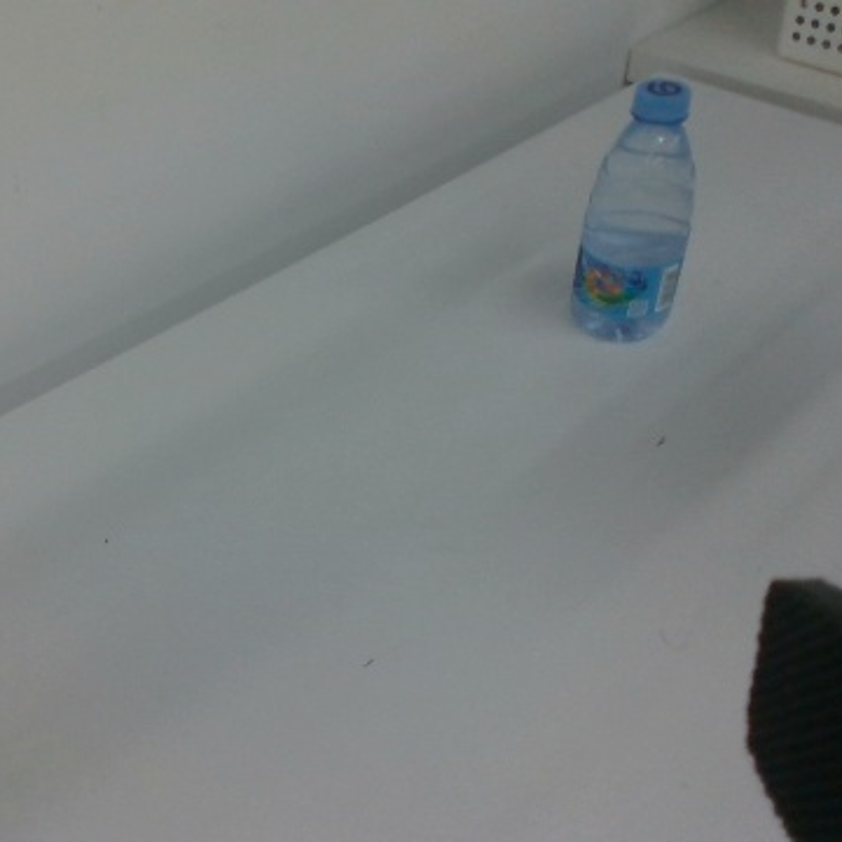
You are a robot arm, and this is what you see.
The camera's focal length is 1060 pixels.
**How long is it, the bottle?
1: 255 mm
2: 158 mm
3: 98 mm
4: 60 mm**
2

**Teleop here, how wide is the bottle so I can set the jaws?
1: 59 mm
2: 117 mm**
1

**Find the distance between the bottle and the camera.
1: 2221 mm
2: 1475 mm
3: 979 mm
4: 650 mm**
4

